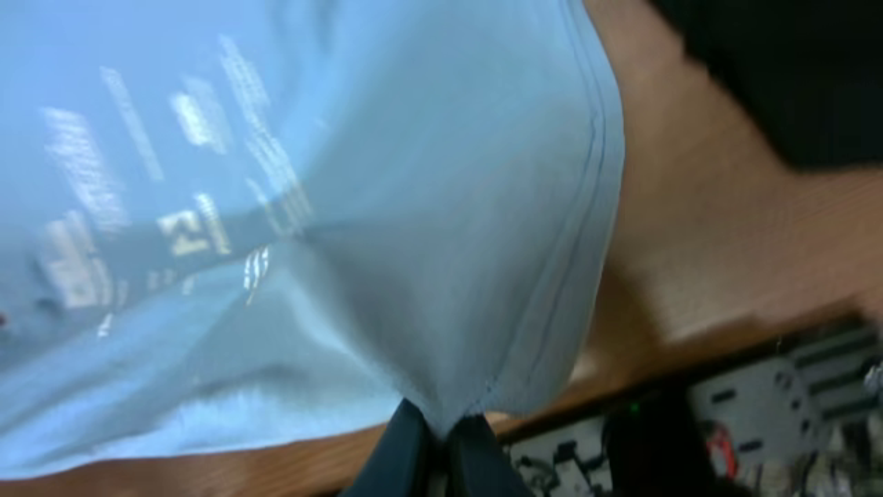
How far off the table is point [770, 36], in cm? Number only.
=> 1.8
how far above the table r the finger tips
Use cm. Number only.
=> 24.3
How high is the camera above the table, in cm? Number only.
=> 32.4
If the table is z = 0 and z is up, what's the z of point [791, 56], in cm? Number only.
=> 1.7
